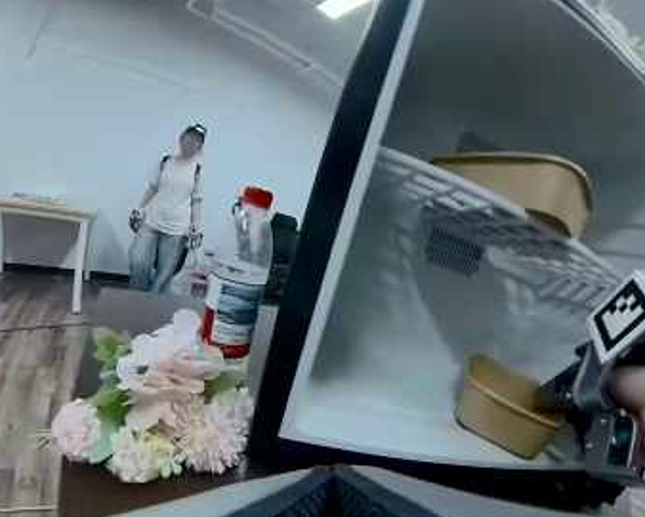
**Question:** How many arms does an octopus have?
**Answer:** An octopus has eight arms.

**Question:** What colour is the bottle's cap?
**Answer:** Red.

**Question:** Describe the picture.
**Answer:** A gripper reaches into an open white compartment with a wire shelf and two tan containers, beside a bottle and flowers on a dark surface, while a person stands in the background.

**Question:** How far is the bottle at (237, 290) from me, looking through this camera, in meters? No need to be exact.
**Answer:** The depth is 0.30 metres.

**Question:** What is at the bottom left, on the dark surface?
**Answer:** It is a bunch of pink and white flowers with green leaves.

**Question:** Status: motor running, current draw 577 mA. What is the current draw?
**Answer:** The current draw is 577 mA.

